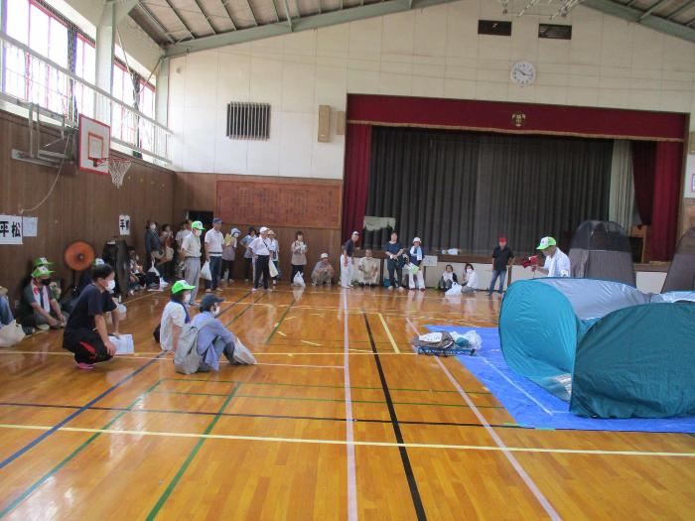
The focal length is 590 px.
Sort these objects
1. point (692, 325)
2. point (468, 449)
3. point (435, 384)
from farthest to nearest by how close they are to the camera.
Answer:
point (435, 384), point (692, 325), point (468, 449)

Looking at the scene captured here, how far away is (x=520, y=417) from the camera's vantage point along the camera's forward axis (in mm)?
5281

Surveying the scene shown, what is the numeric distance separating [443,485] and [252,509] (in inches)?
49.4

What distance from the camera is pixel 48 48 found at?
1097cm

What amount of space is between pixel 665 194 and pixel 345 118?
10144mm

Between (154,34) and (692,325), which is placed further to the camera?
(154,34)

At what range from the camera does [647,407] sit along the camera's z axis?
546 cm

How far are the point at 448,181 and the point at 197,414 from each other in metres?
16.2

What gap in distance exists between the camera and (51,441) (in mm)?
4238

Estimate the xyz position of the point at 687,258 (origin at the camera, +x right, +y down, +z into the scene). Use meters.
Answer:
(5.25, -0.03, 9.05)

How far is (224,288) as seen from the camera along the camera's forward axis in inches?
572

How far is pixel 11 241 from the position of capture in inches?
336

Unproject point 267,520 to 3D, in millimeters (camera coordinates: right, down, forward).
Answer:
(-446, 1450, 3268)

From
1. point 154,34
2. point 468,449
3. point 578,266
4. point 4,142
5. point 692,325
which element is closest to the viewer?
point 468,449

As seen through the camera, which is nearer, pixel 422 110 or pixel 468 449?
pixel 468 449

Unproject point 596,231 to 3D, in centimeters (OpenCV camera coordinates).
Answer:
(465, -54, 1095)

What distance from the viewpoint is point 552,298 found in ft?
19.6

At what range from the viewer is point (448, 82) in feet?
57.0

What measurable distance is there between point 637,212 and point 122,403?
18.7 metres

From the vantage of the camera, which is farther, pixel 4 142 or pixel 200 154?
pixel 200 154

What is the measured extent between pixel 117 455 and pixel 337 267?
13.6 m

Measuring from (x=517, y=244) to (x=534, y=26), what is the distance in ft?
22.7

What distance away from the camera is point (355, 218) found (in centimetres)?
1792
